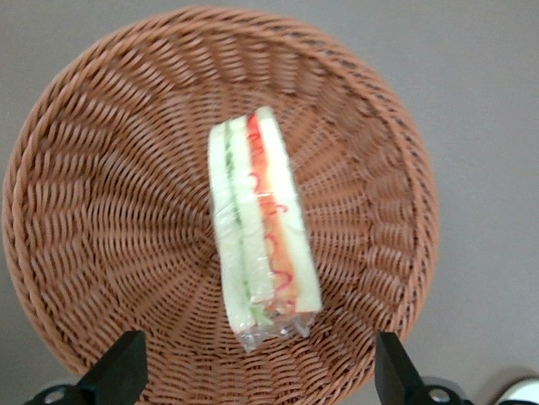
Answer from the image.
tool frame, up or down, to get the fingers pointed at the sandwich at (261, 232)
up

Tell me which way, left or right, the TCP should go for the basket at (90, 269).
left

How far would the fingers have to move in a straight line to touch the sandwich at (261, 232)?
6.4 centimetres

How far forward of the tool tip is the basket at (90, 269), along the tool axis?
14.0 centimetres

